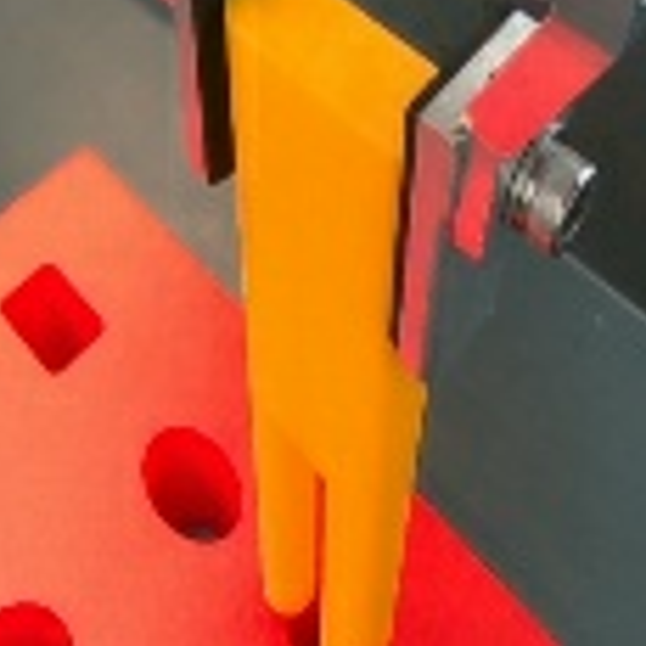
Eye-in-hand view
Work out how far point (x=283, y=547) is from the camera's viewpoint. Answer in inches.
8.6 inches
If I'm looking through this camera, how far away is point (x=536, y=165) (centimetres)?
10.8 centimetres
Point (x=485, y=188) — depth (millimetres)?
109 millimetres
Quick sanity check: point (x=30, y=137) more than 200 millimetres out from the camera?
yep
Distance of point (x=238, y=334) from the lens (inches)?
12.0 inches
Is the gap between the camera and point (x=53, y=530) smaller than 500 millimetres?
yep
